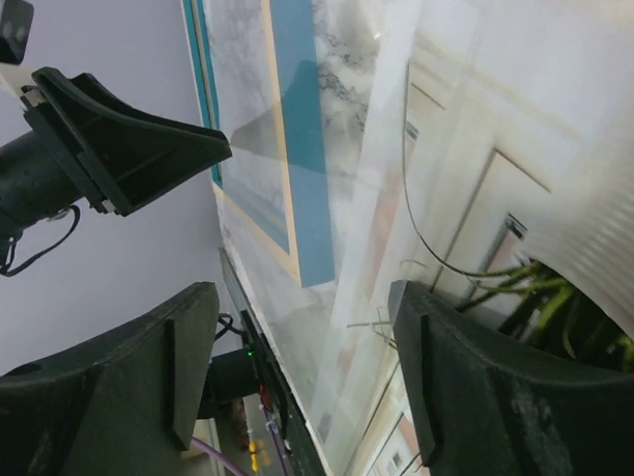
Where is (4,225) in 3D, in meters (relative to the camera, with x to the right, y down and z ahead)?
(-0.223, -0.009, 0.289)

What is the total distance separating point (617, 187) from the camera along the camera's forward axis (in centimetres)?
7.5

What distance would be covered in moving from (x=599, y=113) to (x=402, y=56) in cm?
6.9

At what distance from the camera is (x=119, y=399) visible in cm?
7.6

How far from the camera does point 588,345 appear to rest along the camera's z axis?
0.285 ft

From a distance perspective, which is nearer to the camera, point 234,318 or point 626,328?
point 626,328

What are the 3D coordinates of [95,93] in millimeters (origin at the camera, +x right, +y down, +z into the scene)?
(-174, -113, 319)

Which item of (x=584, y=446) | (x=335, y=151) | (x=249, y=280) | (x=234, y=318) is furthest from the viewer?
(x=234, y=318)

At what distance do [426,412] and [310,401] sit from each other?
10.24 inches

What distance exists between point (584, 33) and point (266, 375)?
1.624ft

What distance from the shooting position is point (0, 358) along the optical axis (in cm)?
71.8

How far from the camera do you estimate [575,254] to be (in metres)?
0.086

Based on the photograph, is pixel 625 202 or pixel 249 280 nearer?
pixel 625 202

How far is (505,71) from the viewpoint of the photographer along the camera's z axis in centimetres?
9.3

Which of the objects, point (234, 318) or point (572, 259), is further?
point (234, 318)

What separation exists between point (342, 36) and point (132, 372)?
0.496 ft

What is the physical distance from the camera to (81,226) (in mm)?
681

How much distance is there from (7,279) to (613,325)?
0.823 meters

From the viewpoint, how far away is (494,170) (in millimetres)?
102

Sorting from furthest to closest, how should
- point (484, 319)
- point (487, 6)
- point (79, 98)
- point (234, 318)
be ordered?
point (234, 318) > point (79, 98) > point (484, 319) > point (487, 6)

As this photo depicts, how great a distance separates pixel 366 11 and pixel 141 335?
5.27 inches

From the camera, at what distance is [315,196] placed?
21.8 centimetres

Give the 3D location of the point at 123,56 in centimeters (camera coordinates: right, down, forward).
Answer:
(-29.1, -27.3, 61.0)
